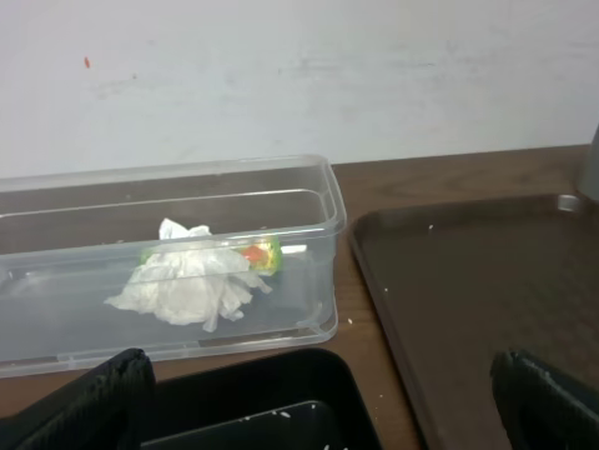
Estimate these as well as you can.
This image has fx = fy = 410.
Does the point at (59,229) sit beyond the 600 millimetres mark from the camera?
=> no
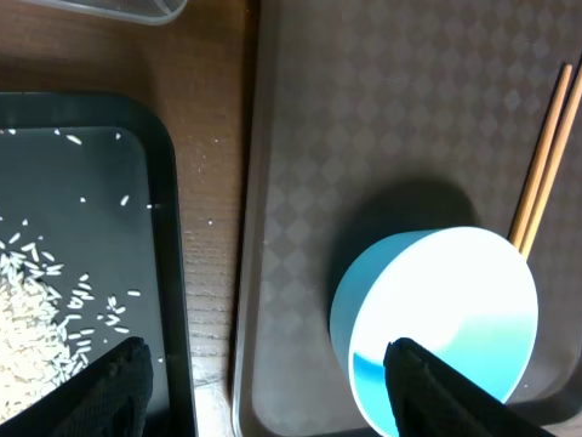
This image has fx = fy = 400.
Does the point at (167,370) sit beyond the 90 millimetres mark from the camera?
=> yes
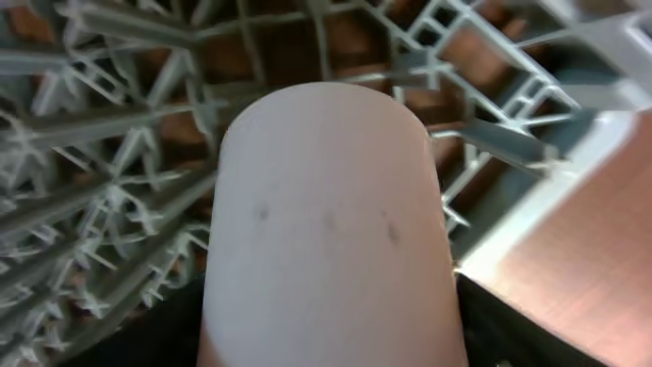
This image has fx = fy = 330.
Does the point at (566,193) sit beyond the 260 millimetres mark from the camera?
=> no
